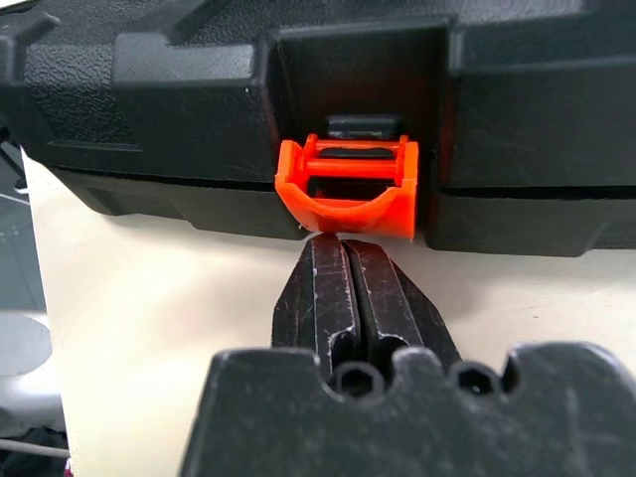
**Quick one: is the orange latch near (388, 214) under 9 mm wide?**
no

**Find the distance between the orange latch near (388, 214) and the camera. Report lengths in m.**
0.081 m

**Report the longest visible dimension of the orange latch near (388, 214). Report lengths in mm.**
29 mm

